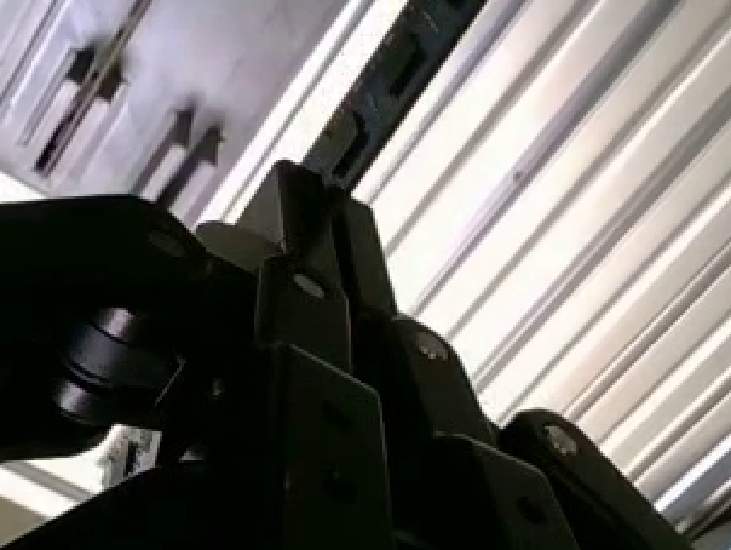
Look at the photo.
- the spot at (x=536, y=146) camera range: 31.7 centimeters
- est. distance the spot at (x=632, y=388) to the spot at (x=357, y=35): 17.2 centimeters
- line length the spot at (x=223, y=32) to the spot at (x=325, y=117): 4.3 centimeters
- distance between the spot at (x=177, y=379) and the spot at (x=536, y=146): 23.0 centimeters
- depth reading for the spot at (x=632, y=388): 36.9 centimeters
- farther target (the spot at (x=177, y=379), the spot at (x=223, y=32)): the spot at (x=223, y=32)
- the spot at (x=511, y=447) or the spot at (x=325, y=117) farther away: the spot at (x=325, y=117)
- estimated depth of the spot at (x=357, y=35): 29.2 centimeters
